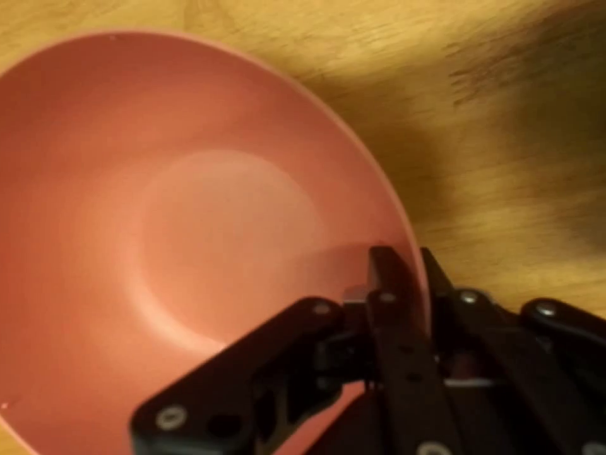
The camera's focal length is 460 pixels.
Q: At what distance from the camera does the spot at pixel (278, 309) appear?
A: Approximately 0.214 m.
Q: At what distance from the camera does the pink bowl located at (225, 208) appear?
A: Approximately 0.206 m.
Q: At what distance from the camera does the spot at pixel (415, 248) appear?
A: Approximately 0.137 m.
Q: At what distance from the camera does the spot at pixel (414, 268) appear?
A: Approximately 0.141 m.
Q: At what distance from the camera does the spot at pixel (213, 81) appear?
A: Approximately 0.162 m.
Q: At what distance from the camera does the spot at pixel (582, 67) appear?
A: Approximately 0.160 m.
